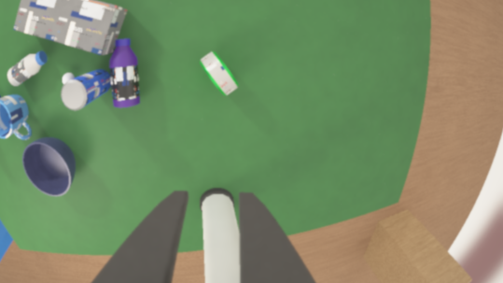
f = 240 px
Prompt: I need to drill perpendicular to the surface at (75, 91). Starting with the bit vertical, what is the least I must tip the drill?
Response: 0 deg

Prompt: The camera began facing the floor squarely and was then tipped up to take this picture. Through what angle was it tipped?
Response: 27 deg

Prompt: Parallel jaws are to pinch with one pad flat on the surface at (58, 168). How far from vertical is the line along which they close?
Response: 0 deg

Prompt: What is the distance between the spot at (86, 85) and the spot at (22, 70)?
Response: 0.225 m

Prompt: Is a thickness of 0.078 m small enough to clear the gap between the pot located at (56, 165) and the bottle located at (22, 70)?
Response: yes

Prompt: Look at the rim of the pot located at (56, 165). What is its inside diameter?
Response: 0.141 m

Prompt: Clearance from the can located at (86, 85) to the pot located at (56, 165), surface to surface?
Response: 0.148 m

